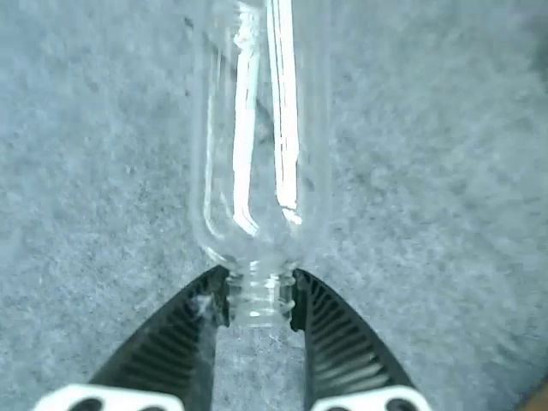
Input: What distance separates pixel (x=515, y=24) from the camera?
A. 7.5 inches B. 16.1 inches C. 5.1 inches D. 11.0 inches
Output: A
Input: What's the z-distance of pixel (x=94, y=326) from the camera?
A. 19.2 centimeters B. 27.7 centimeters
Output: A
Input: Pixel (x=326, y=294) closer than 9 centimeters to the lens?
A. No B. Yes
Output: A
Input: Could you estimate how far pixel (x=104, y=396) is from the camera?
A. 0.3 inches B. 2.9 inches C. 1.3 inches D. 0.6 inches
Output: B
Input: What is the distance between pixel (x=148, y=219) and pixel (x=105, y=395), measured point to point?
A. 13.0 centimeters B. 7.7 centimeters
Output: A
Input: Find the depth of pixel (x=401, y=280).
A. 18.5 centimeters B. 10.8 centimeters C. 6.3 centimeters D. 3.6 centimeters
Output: A
